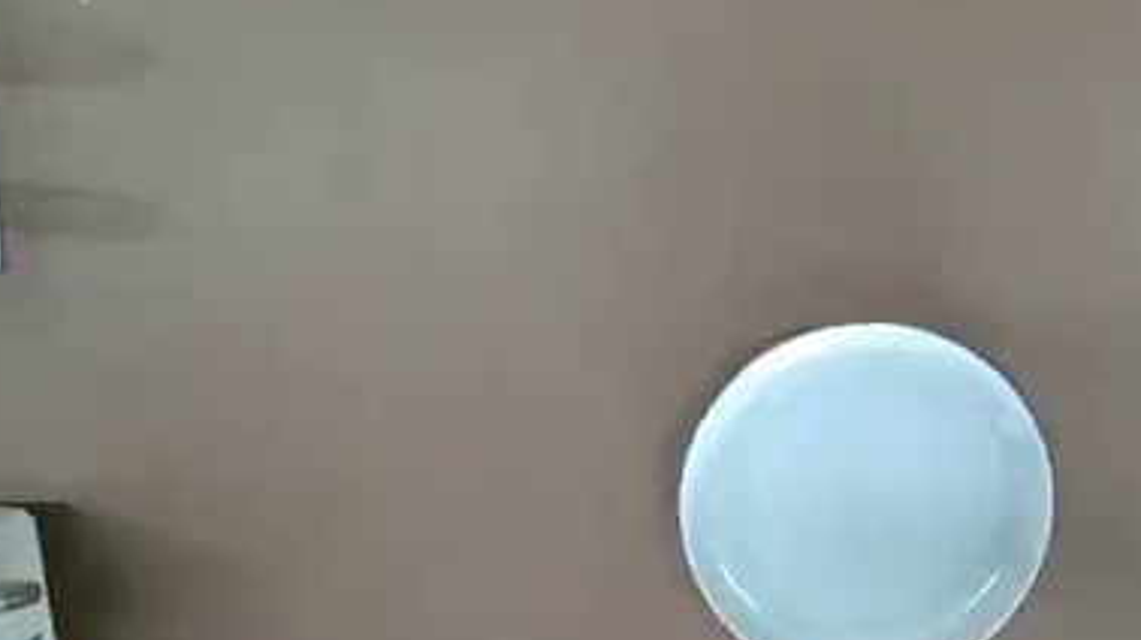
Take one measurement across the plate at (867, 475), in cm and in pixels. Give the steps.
True span: about 18.8 cm
Opposite edges: (680, 504), (1051, 504)
Apparent span = 1051 - 680 = 371 px
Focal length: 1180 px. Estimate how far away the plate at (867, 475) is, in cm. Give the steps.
Depth = focal length * true span / apparent span = 1180 * 18.8 / 371 = 59.8 cm
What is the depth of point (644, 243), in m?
0.58
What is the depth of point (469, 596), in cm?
62.1
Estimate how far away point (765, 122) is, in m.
0.57
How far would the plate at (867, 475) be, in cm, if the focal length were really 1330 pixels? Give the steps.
Depth = focal length * true span / apparent span = 1330 * 18.8 / 371 = 67.4 cm
